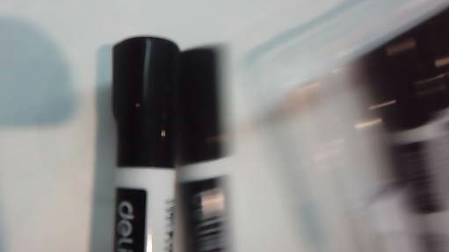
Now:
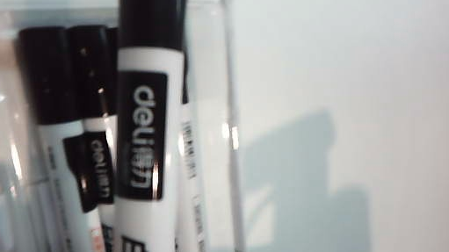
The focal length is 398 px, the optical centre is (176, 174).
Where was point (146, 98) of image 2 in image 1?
moved
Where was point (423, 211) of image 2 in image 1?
out of view
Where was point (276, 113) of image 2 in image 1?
out of view
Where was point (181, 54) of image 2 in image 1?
moved
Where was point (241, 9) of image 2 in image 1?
out of view
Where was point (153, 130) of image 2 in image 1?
moved
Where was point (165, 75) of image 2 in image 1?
moved
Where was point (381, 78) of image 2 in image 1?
out of view
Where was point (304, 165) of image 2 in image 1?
out of view
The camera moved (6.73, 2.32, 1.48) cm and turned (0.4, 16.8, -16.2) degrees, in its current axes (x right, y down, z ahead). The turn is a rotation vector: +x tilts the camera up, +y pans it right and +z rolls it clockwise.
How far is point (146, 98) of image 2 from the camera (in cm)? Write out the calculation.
In image 1: it moved, so can't triangulate
Depth by eye ≈ 8.3 cm
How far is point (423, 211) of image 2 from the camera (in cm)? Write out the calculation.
In image 1: out of view, so can't triangulate
Depth by eye ≈ 33.9 cm
